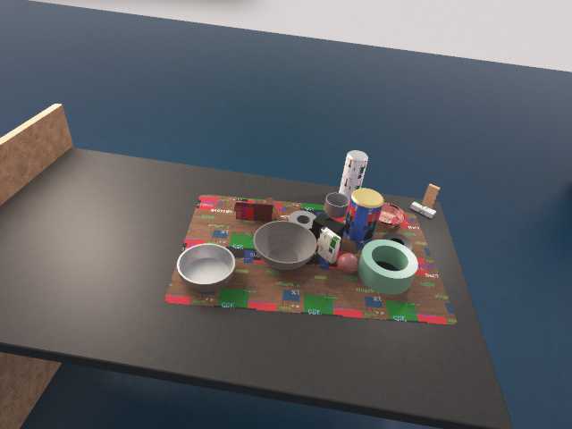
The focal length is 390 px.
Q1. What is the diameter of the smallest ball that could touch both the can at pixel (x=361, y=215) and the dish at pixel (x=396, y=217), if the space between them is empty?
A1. 2.4 cm

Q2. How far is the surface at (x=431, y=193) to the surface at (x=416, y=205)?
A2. 4.9 cm

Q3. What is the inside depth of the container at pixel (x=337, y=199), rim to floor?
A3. 2.9 cm

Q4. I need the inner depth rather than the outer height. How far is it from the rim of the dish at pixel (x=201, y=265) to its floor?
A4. 3.0 cm

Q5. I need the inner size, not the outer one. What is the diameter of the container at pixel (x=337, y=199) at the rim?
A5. 5.6 cm

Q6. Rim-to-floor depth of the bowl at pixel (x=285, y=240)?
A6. 4.9 cm

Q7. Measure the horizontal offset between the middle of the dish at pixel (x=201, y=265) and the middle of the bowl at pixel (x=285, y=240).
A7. 16.4 cm

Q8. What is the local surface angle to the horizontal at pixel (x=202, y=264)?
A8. 0°

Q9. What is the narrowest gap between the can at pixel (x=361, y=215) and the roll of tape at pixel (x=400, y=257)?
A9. 3.9 cm

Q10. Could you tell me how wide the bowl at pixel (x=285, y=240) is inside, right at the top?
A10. 12.6 cm

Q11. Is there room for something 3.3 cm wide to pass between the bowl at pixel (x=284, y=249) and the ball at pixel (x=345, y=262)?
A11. yes

